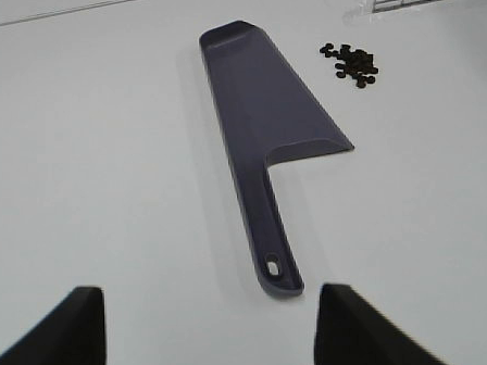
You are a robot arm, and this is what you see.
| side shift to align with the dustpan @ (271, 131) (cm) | right: 6.6 |
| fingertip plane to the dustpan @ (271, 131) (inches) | 15.8 |
